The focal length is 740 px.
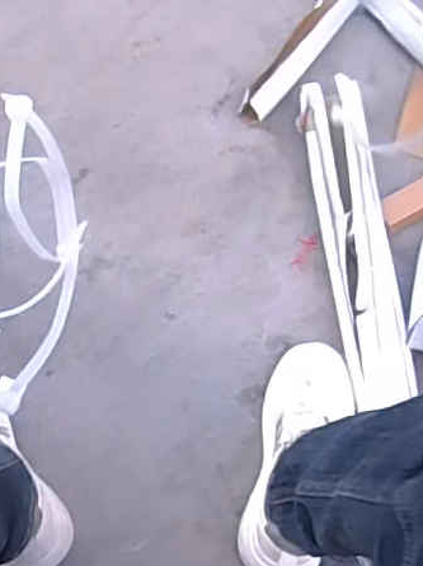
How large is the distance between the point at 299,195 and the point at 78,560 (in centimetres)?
54.9

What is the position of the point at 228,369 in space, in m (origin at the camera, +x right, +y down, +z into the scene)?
(0.020, 0.108, 0.922)

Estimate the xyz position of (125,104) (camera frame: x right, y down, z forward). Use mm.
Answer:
(-123, -252, 1045)

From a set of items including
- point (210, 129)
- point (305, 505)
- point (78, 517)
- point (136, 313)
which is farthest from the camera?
point (210, 129)

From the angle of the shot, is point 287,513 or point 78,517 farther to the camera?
point 78,517

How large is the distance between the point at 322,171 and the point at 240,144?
0.129m

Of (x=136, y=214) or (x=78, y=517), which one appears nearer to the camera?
(x=78, y=517)

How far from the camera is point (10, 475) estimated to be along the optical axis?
697 mm

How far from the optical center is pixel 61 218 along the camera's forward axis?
440mm

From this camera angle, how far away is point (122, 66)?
1.061 m

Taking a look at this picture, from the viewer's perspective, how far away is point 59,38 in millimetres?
1059

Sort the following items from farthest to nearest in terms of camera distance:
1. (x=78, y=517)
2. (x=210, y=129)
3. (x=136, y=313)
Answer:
(x=210, y=129) > (x=136, y=313) > (x=78, y=517)

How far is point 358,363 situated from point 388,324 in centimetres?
5.8

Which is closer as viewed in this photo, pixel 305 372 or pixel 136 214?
pixel 305 372

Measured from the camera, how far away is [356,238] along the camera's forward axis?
941mm

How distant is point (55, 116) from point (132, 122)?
10.8 cm

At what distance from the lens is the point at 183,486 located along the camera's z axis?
0.863 m

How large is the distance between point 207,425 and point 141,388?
93mm

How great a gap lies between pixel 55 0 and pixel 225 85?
0.282m

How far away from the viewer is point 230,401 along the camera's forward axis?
909 millimetres

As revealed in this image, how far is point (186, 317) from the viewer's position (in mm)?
943

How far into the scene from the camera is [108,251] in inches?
38.08

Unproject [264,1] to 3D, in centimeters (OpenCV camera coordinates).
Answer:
(7.8, -41.5, 110.5)
